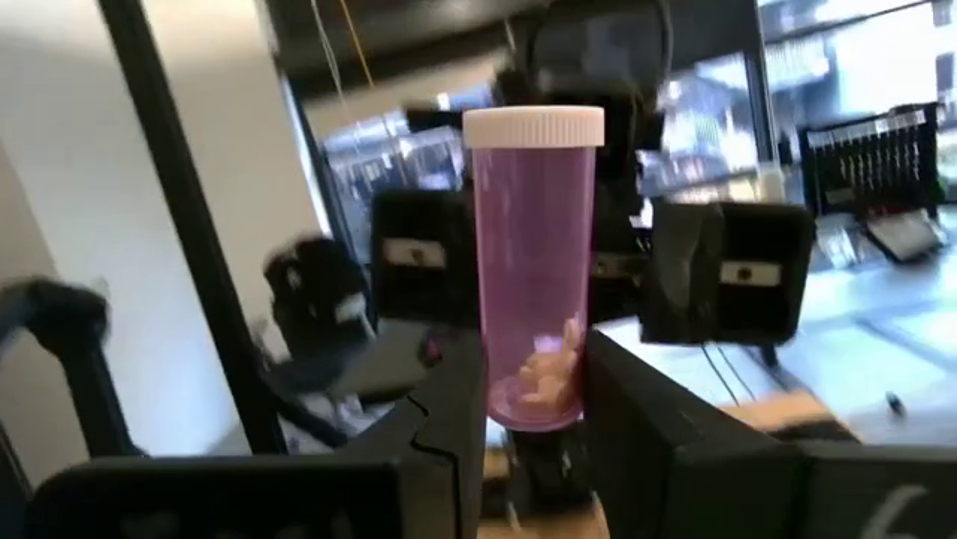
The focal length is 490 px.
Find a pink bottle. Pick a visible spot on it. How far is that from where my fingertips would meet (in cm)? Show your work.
Where the fingertips would meet: pixel (534, 352), depth ≈ 10.9 cm
Pink bottle: pixel (533, 142), depth ≈ 8.4 cm
Ahead = object depth − fingertip depth = 8.4 − 10.9 = -2.5 cm
Right of the fingertips ≈ -0.3 cm
Down from the fingertips ≈ -4.0 cm
Total distance = √(ahead² + right² + down²) = √((-2.5)² + (-0.3)² + (-4.0)²) = 4.7 cm
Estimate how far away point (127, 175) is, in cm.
246.2
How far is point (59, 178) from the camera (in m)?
2.160
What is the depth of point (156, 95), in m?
0.549
